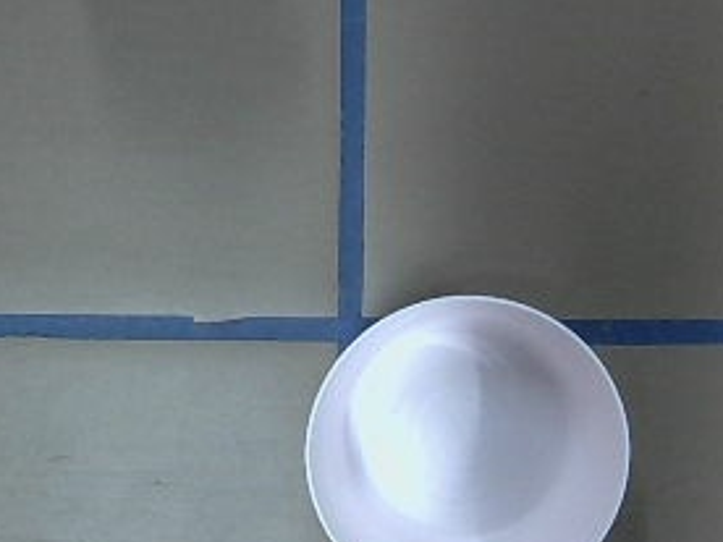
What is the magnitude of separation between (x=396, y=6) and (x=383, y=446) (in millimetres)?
173

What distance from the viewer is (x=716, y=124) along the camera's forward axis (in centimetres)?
47.9

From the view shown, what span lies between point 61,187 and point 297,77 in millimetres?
104

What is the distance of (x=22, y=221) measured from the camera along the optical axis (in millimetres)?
488

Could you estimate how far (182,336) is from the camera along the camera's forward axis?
0.489 m

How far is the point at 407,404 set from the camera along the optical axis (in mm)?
485

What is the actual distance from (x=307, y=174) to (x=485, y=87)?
0.077m

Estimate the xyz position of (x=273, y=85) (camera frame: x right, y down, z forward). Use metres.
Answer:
(-0.035, -0.072, 0.483)

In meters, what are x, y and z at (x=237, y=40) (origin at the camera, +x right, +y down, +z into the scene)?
(-0.049, -0.090, 0.483)

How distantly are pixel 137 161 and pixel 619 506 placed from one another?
23.0 cm

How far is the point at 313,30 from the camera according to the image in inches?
18.96

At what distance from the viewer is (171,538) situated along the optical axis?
1.620 feet

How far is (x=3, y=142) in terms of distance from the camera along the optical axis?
487mm

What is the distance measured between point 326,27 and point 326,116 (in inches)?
1.33

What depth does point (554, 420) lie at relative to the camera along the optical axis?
0.479 metres

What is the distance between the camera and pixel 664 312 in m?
0.483

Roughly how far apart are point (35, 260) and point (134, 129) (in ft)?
0.218

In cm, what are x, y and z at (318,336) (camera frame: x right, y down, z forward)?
(-1.7, 2.6, 48.8)
